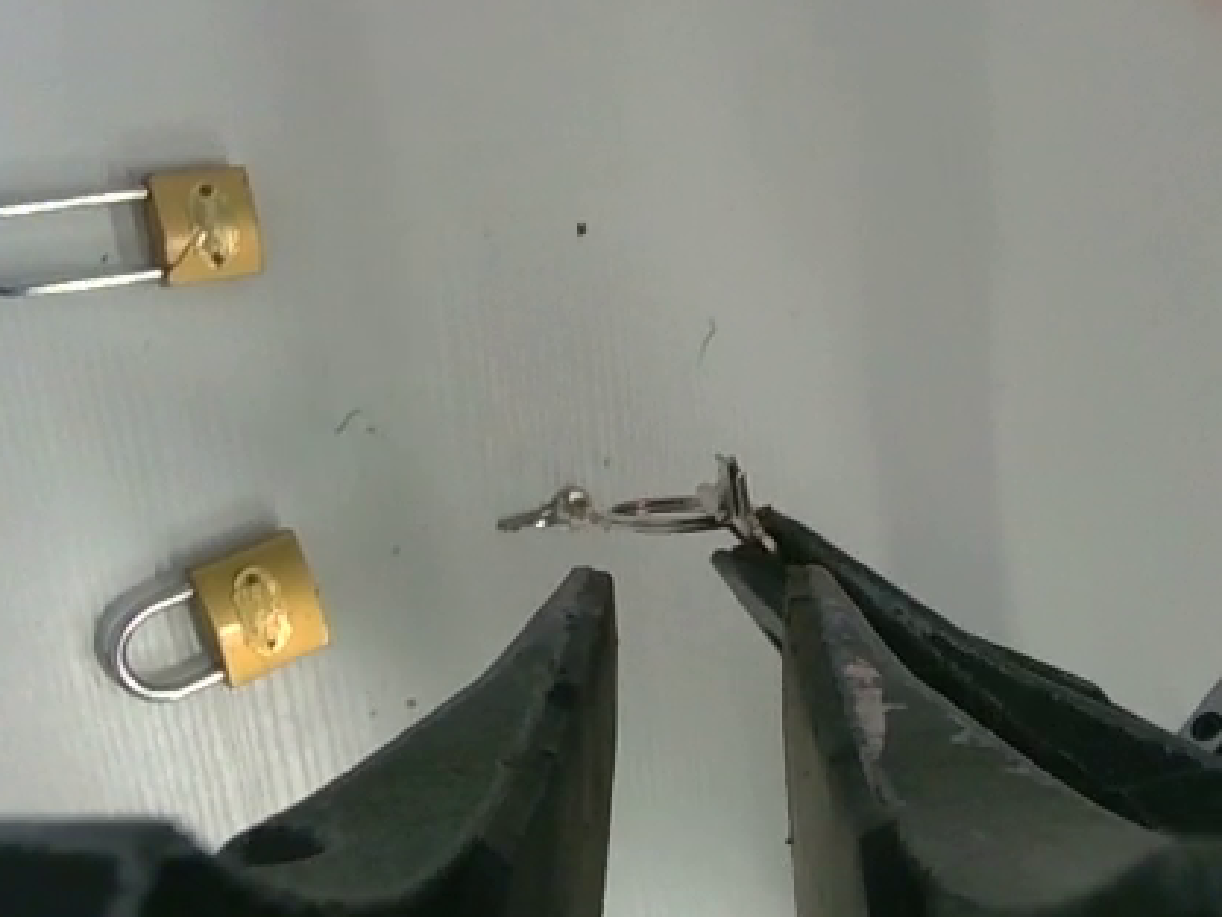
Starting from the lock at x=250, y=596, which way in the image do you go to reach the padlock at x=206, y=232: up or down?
Up
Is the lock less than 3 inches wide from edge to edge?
Yes
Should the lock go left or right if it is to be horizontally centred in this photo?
Right
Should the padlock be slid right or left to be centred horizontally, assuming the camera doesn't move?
Right
